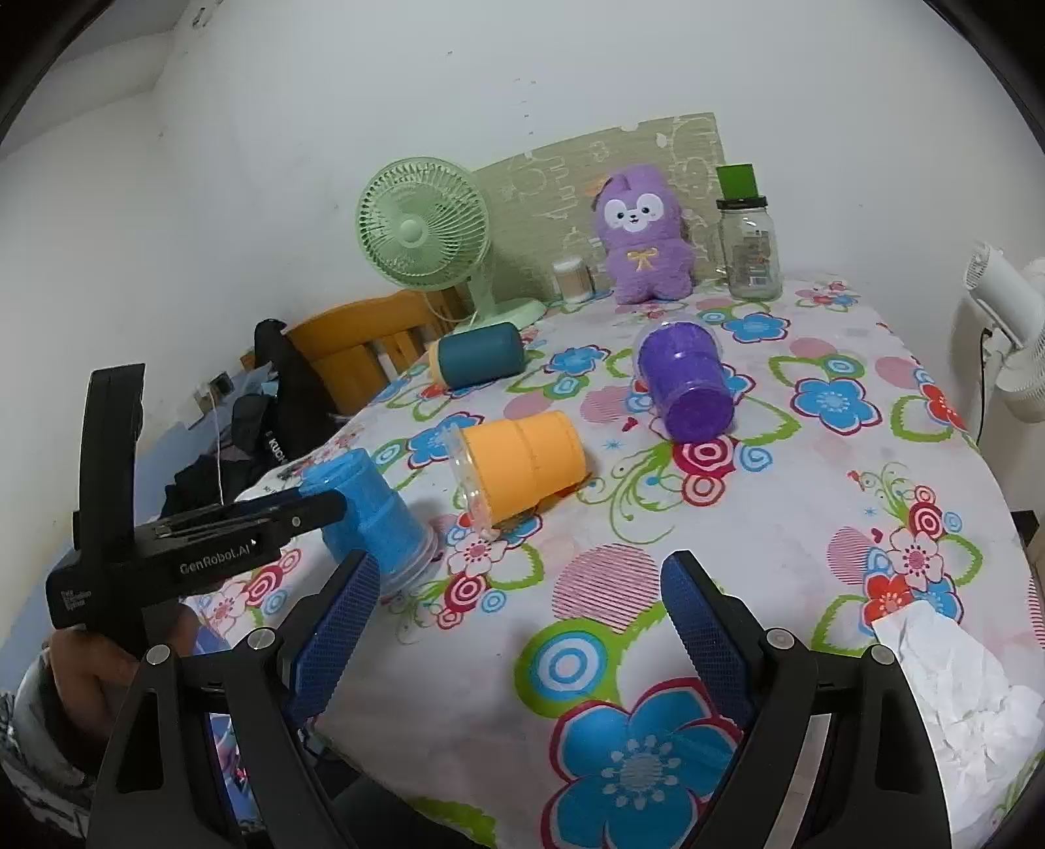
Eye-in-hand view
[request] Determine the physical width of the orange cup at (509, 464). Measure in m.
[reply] 0.079 m wide.
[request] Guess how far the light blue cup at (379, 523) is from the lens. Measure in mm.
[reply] I'd estimate 228 mm.
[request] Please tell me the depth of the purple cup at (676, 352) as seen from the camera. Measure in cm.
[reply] Its depth is about 26.6 cm.
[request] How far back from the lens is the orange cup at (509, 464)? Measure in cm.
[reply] Somewhere near 23.9 cm.
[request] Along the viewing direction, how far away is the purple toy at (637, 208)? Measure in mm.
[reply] The depth is 496 mm.
